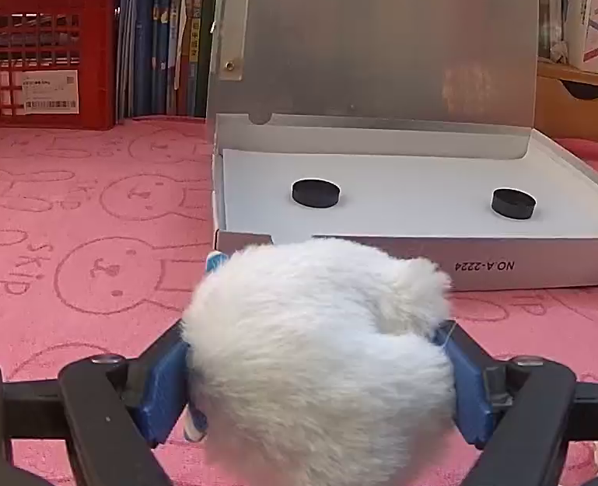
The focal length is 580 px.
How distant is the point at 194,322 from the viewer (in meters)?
0.132

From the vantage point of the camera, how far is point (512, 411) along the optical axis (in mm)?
86

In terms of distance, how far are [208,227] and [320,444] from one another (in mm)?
264

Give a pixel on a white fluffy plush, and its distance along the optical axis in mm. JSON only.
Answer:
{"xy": [319, 361], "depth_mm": 120}

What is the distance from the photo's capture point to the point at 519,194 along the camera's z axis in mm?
430

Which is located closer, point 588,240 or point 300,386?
point 300,386

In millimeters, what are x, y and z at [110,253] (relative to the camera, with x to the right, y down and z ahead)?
(-109, 7, 327)

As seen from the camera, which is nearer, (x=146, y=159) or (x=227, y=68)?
(x=146, y=159)

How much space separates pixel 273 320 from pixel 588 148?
0.561 metres

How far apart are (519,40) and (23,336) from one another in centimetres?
50.3

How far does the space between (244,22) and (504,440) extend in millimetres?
492

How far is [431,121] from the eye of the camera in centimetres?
50.7

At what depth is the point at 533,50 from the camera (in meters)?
0.518

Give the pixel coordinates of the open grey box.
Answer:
(442, 252)

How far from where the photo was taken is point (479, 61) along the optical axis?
523 mm

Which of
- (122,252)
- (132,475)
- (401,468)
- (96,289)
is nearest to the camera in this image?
(132,475)

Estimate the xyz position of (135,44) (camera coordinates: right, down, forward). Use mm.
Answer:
(-157, -186, 515)

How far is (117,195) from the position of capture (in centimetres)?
39.7

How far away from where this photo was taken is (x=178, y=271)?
31.8cm
